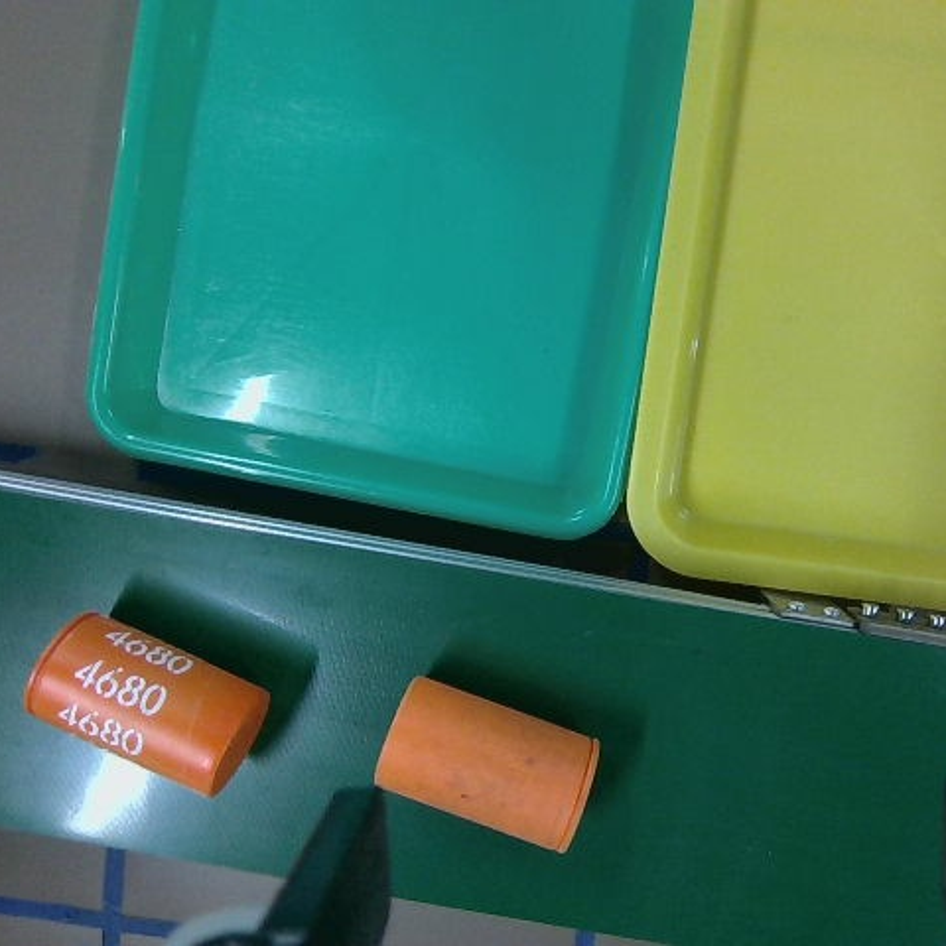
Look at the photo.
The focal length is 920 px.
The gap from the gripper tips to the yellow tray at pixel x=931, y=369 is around 329 millimetres.
